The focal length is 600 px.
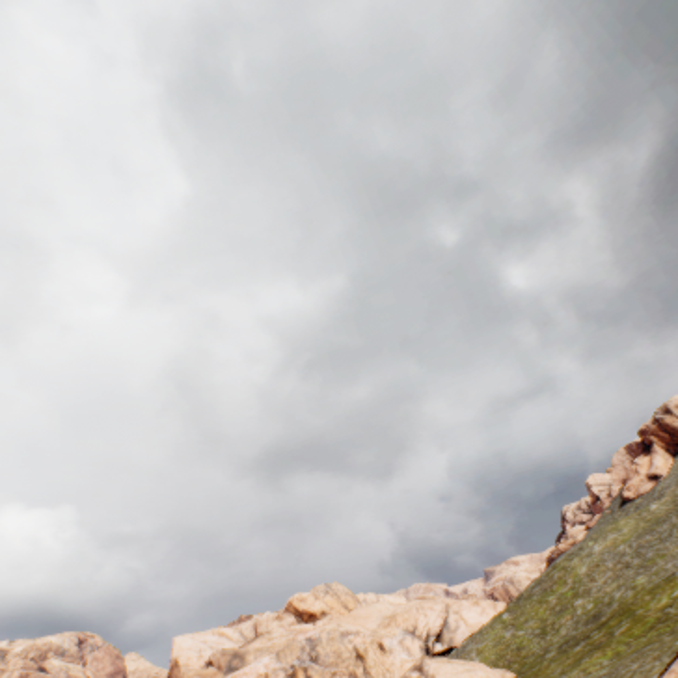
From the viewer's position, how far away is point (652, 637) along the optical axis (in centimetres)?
3693

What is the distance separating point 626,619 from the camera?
148ft

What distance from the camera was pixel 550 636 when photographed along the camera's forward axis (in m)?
63.7

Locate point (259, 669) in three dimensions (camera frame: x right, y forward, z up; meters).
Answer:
(-9.93, 70.21, -42.18)

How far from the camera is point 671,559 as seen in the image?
59.8 meters

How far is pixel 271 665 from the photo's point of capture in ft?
232

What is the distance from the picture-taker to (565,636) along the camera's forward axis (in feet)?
192

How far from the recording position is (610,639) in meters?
42.6

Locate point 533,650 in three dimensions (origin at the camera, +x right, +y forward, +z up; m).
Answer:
(22.37, 61.74, -36.12)

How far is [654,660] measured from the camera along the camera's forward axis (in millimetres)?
27098

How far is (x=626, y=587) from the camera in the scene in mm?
60544
